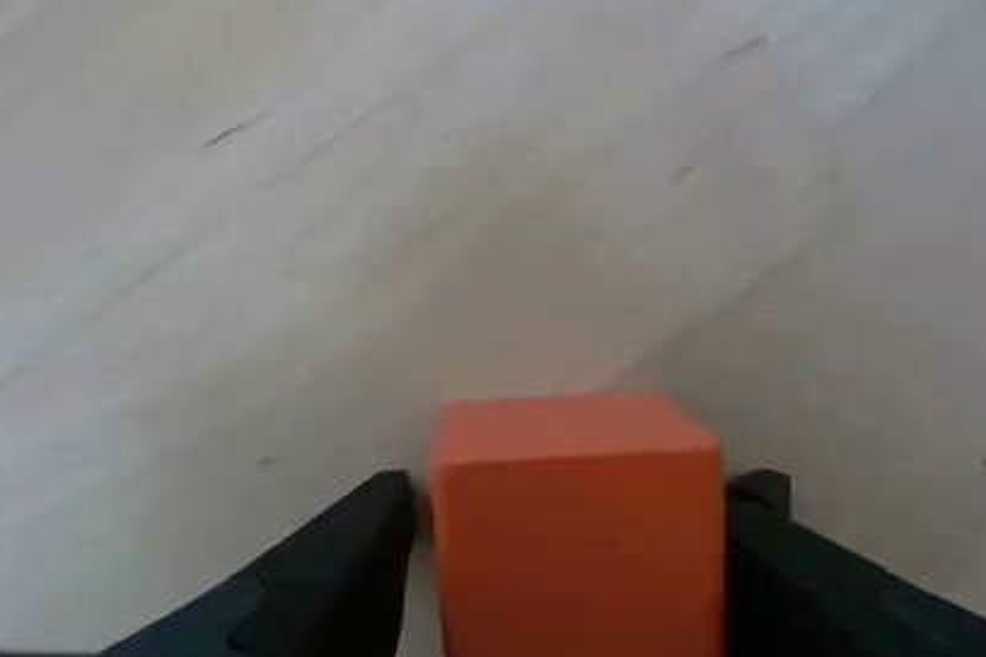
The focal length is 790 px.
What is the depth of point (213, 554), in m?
0.11
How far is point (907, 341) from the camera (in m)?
0.10
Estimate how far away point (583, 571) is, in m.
0.08
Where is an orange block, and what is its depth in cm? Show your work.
Location: (578, 491)
Endpoints: (443, 600), (723, 600)
Apparent size = 723 - 443 = 280 px
Real size: about 2.8 cm
Distance from the camera = focal length * real size / apparent size = 790 * 2.8 / 280 = 7.9 cm
